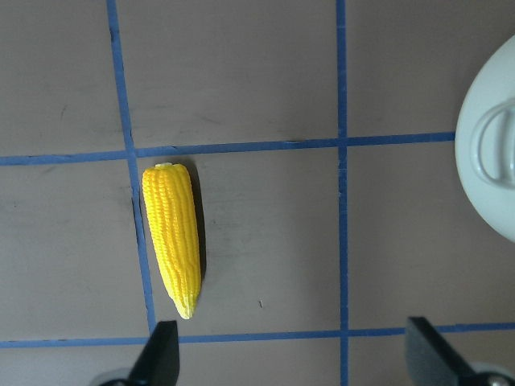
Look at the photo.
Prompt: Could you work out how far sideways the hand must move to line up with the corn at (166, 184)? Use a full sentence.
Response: Lining my fingers up with the corn takes a sideways move of 0.109 meters to the left.

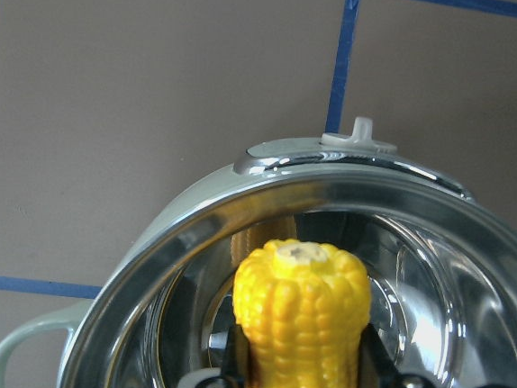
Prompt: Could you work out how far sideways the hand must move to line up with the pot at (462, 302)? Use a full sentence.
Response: Lining my fingers up with the pot takes a sideways move of 0.099 meters to the right.

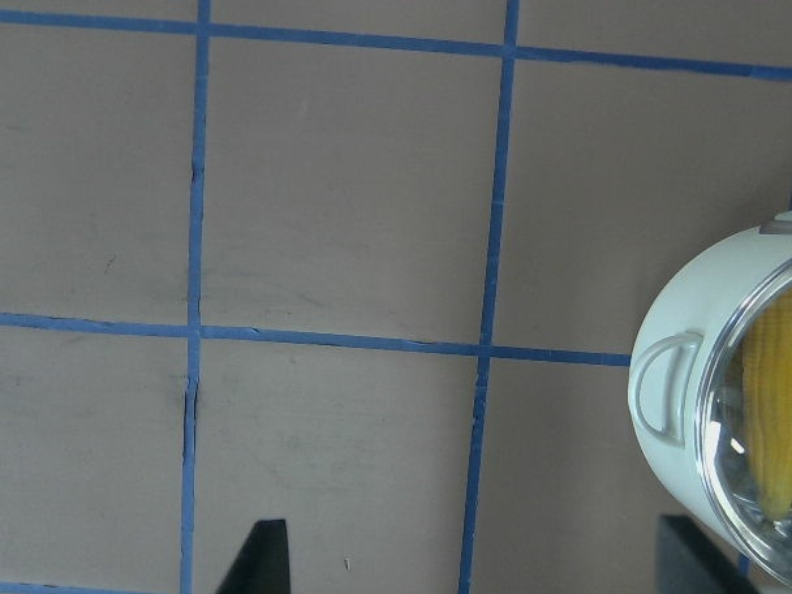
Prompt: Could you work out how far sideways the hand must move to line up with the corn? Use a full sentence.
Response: Lining my fingers up with the corn takes a sideways move of 0.234 meters to the right.

